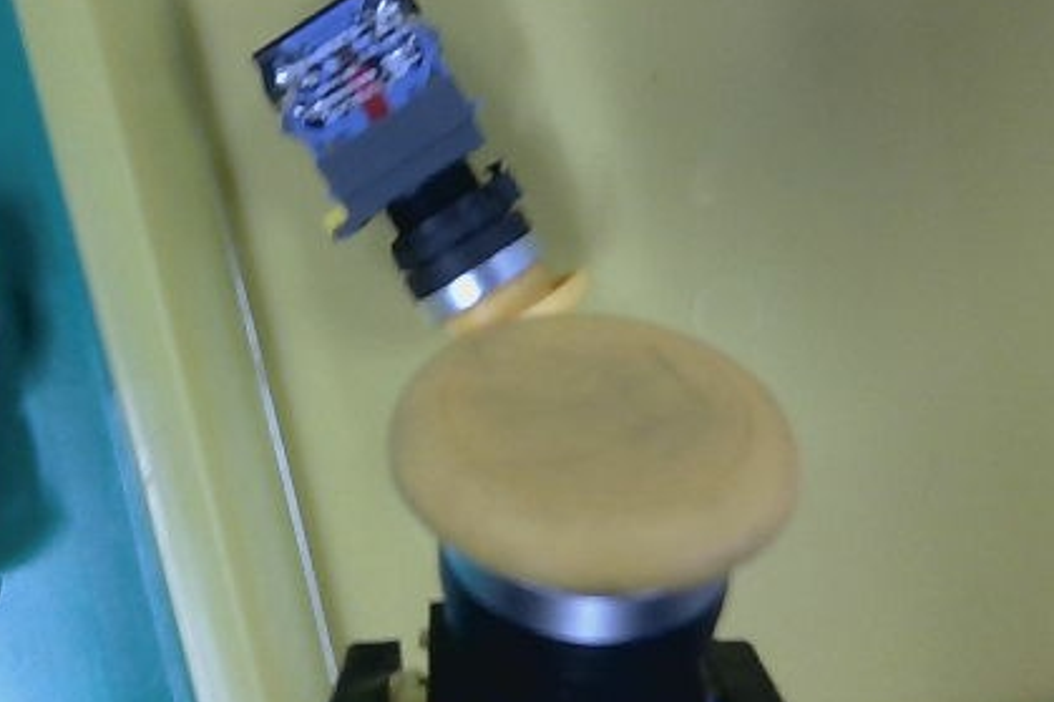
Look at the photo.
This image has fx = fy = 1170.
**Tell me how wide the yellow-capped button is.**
4.4 cm

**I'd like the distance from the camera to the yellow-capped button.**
Somewhere near 12.0 cm.

